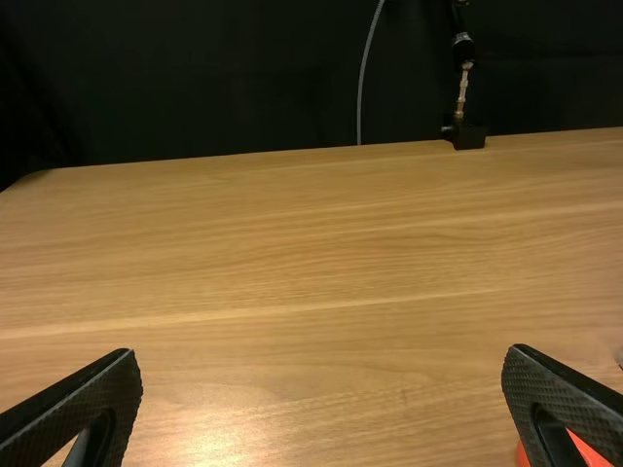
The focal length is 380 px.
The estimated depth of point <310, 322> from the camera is 29.7 cm.
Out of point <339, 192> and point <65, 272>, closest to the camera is point <65, 272>.
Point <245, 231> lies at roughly 41.0 cm from the camera.
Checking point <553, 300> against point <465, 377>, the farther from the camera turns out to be point <553, 300>.
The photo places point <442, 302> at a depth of 30.9 cm.
